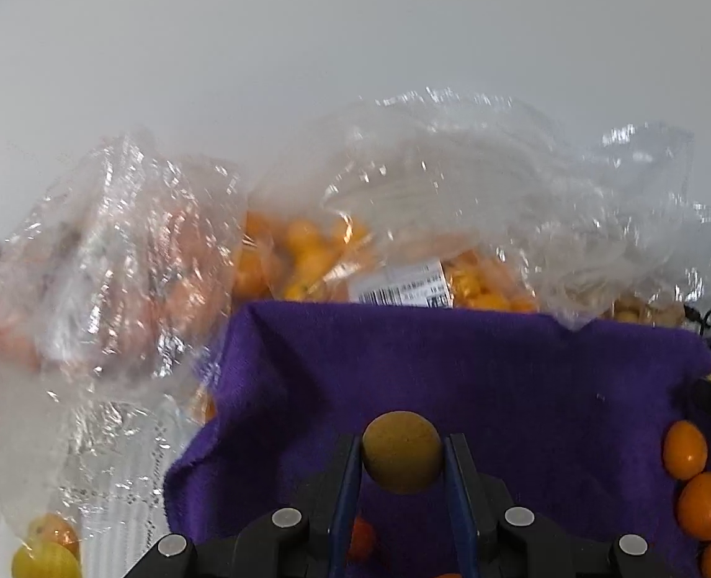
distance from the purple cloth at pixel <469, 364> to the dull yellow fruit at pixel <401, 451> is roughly 11.4 centimeters
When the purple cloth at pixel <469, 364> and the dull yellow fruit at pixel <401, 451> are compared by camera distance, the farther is the purple cloth.
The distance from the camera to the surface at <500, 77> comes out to 21.4 centimeters.
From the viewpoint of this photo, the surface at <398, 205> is 21.0 centimeters away.
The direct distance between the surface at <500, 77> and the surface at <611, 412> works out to 23.1 centimeters.
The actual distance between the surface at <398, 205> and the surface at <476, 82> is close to 10.5 centimeters.
